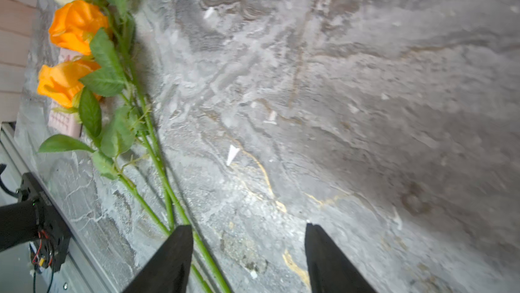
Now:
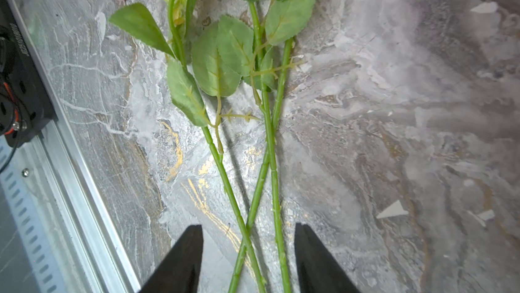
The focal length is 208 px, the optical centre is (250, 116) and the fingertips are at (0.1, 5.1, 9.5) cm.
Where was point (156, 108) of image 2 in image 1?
[110, 187]
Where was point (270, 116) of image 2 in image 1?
[151, 146]
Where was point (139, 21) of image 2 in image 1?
[56, 143]
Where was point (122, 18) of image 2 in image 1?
[46, 147]
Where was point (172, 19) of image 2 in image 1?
[89, 130]
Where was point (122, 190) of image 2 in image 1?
[112, 258]
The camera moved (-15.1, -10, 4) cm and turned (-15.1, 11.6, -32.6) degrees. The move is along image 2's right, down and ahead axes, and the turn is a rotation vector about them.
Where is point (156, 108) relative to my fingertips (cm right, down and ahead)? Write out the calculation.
Match in image 1: (110, 187)
Lens distortion: small
Without the rotation = (110, 187) rotated by (15.1, -11.6, 32.6) degrees = (36, 26)
Disparity in x = 36 − 156 = -120 px
Pixels from centre = 36 − 250 = -214 px
Depth = (focal length × move right − pixels from centre × move ahead) ÷ disparity = (208 × (-15.1) − (-214) × 4) ÷ (-120) = (-3140.8 − (-856)) ÷ (-120) = -2284.8 ÷ (-120) = 19.0 cm
Right of the camera = (x − centre x) × depth ÷ focal length = (156 − 250) × 19.0 ÷ 208 = -8.6 cm
Down from the camera = (y − centre y) × depth ÷ focal length = (108 − 116) × 19.0 ÷ 208 = -0.7 cm
From the fingertips = (right, down, depth) − fingertips = (-8.6, -0.7, 19.0) − (0.1, 5.1, 9.5) = (-8.7, -5.8, 9.5) cm
Is that point where the fingertips would close? no
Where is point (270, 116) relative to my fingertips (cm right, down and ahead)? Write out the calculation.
Match in image 1: (151, 146)
Lens distortion: small
Without the rotation = (151, 146) rotated by (15.1, -11.6, 32.6) degrees = (106, 13)
Disparity in x = 106 − 270 = -164 px
Pixels from centre = 106 − 250 = -144 px
Depth = (focal length × move right − pixels from centre × move ahead) ÷ disparity = (208 × (-15.1) − (-144) × 4) ÷ (-164) = (-3140.8 − (-576)) ÷ (-164) = -2564.8 ÷ (-164) = 15.6 cm
Right of the camera = (x − centre x) × depth ÷ focal length = (270 − 250) × 15.6 ÷ 208 = 1.5 cm
Down from the camera = (y − centre y) × depth ÷ focal length = (116 − 116) × 15.6 ÷ 208 = 0.0 cm
From the fingertips = (right, down, depth) − fingertips = (1.5, 0.0, 15.6) − (0.1, 5.1, 9.5) = (1.4, -5.1, 6.1) cm
Is that point where the fingertips would close? no
